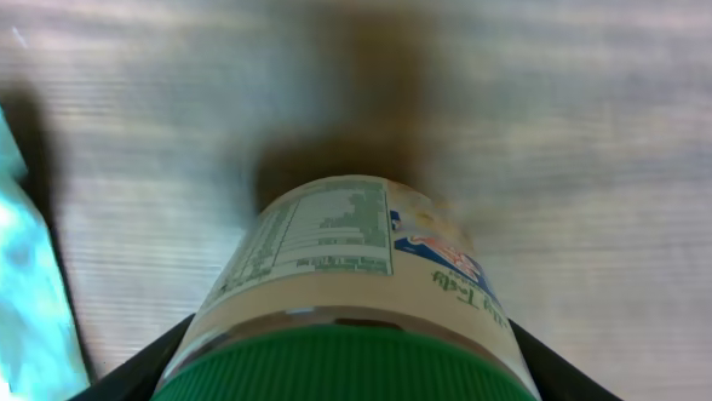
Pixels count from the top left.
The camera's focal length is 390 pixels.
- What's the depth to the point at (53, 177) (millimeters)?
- roughly 109 millimeters
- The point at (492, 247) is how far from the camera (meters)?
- roughly 0.117 meters
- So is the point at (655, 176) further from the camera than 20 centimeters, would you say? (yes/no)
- no
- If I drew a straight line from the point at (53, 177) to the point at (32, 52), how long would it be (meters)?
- roughly 0.033 meters
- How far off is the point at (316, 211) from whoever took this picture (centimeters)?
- roughly 8.7 centimeters
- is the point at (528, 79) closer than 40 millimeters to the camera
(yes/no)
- no
